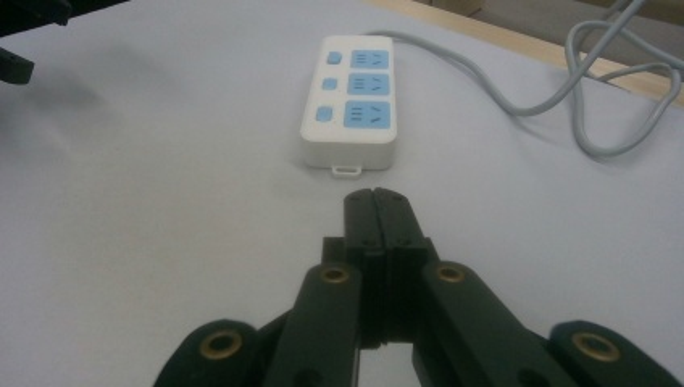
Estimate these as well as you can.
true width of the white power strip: 6.9 cm
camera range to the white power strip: 25.6 cm
